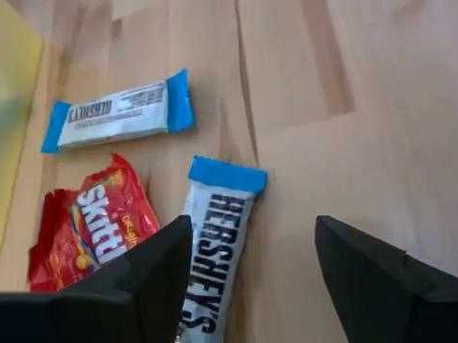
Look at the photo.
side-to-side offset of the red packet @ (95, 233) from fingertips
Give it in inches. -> Left 2.8 in
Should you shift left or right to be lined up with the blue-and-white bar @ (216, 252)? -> Left
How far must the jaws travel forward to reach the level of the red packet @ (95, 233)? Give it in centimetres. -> ~2.6 cm
